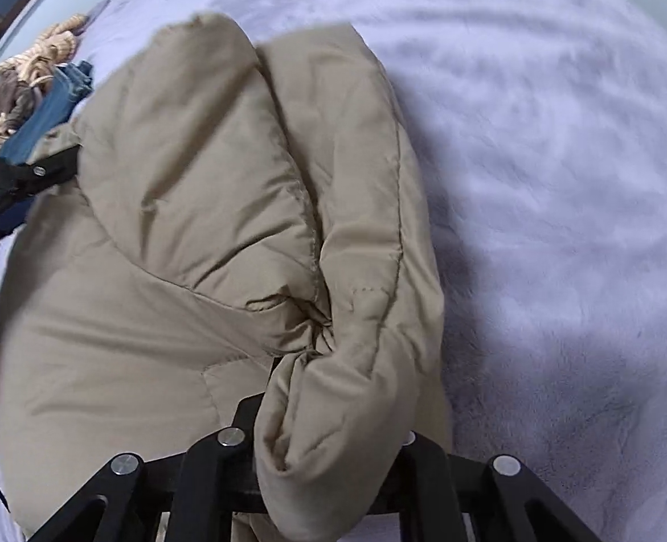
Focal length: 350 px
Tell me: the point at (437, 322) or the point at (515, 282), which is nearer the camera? point at (437, 322)
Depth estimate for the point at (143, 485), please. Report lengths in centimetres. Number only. 6.1
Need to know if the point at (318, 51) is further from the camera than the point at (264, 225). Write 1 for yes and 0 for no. 1
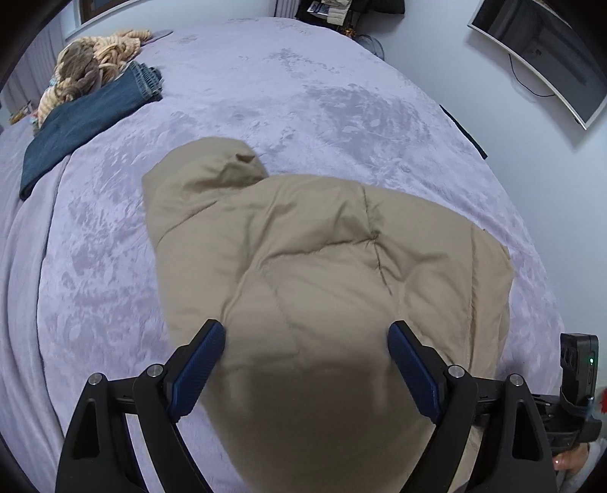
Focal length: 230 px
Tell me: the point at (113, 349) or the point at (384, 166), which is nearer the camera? point at (113, 349)
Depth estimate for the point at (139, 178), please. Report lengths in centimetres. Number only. 27.6
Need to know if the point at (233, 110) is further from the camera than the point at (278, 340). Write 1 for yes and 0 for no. 1
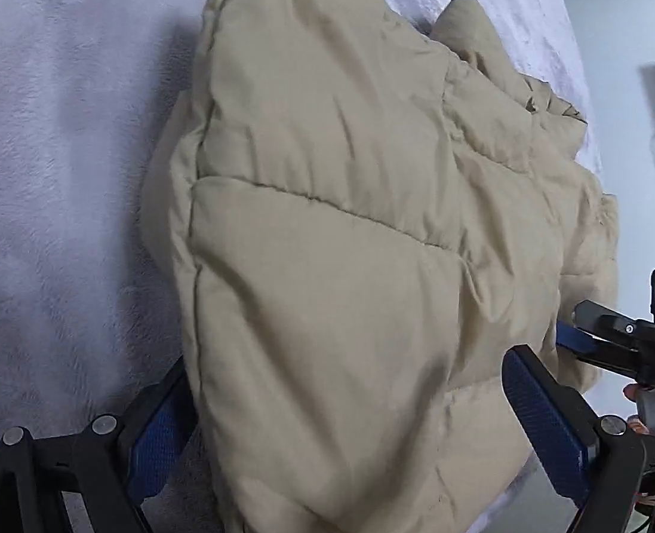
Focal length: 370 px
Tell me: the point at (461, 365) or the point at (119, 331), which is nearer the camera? point at (119, 331)
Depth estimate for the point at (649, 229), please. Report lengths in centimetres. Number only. 110.9
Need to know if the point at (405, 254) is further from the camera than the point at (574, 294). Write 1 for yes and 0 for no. 0
